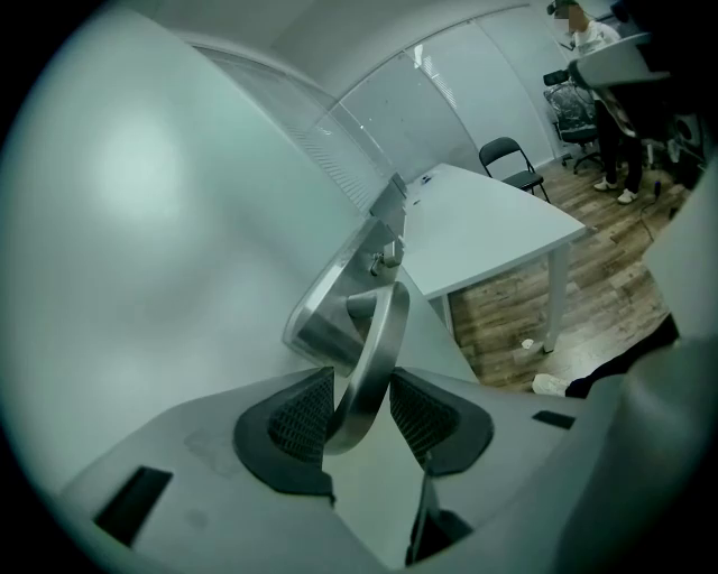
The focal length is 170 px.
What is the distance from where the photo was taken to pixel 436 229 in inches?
27.93

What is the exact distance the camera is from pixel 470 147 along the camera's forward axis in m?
1.67

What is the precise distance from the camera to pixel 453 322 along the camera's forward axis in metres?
1.15

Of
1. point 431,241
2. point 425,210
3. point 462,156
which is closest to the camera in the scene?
point 431,241

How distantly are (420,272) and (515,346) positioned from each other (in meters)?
0.79

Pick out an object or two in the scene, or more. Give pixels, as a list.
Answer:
- lock housing [330, 320]
- handle [381, 324]

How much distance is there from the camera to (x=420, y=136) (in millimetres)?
1776

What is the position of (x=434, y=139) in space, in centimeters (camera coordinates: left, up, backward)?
(-98.5, 197.3, -175.1)

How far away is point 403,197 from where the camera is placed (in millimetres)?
1450

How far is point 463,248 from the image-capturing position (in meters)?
0.51

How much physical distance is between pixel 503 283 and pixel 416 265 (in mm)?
977

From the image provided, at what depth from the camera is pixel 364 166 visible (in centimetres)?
99.7

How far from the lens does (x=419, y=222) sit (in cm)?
89.3

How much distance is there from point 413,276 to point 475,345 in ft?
2.47

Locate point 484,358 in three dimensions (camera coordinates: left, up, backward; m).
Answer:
(-0.717, -0.423, -0.821)

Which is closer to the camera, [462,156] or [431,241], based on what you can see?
[431,241]

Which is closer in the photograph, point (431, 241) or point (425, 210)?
point (431, 241)

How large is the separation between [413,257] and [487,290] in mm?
893
